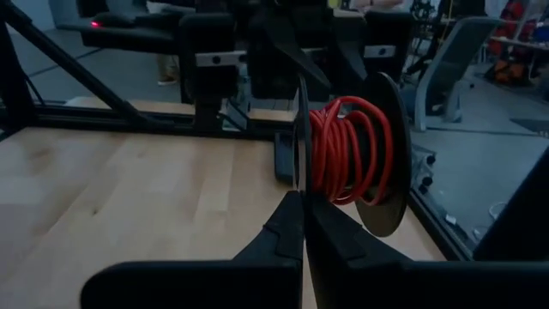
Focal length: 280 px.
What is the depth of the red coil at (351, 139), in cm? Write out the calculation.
Real size ≈ 4.4 cm
Edge pixels: (350, 96), (354, 200)
Size in the image = √((354 − 350)² + (200 − 96)²) = 104 px
Distance from the camera = focal length × real size / size in the image = 280 × 4.4 / 104 = 11.8 cm
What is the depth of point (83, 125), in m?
0.566
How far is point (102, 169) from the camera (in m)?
0.462
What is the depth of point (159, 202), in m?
0.408
